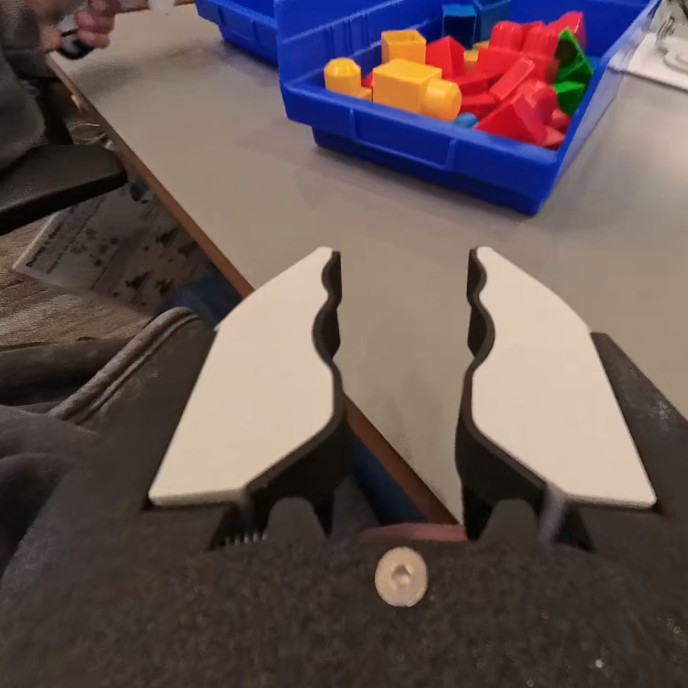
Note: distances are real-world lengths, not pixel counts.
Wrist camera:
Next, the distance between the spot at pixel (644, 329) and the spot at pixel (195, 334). 20.9 centimetres
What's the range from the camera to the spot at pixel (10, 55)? 37.1 centimetres
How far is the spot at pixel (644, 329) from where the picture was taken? 19.6 centimetres
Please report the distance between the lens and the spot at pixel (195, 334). 9.7 centimetres
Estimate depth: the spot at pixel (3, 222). 33.1 centimetres
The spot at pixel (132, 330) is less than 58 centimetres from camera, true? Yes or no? no
